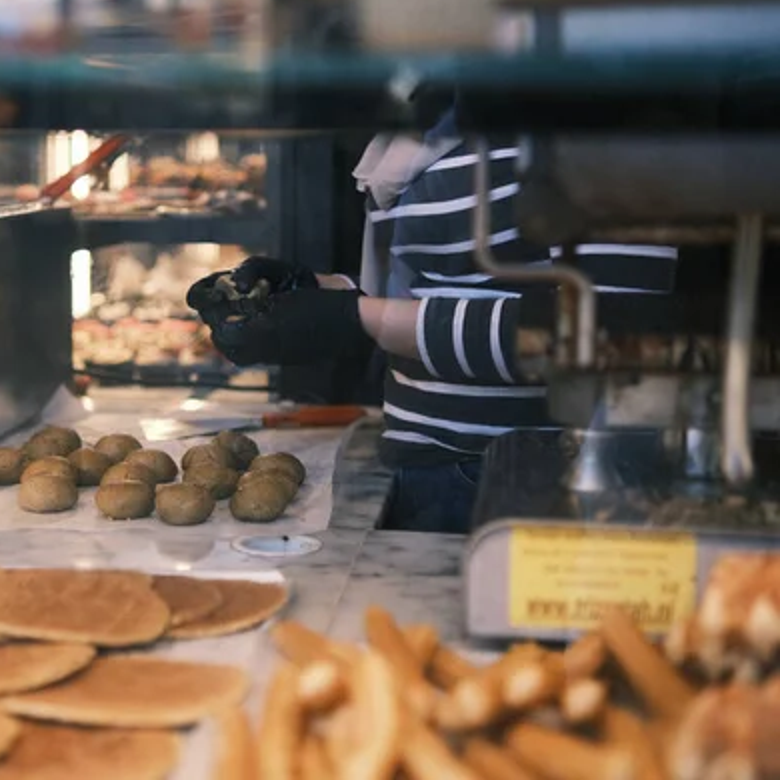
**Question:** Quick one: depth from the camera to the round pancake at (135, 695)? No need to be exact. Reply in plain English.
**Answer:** The range from the camera to the round pancake at (135, 695) is 1.6 m.

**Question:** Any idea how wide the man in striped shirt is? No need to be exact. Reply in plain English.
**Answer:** The breadth of the man in striped shirt is about 0.4 m.

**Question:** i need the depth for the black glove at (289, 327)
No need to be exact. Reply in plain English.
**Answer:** From where the picture was taken, the black glove at (289, 327) is about 2.3 m away.

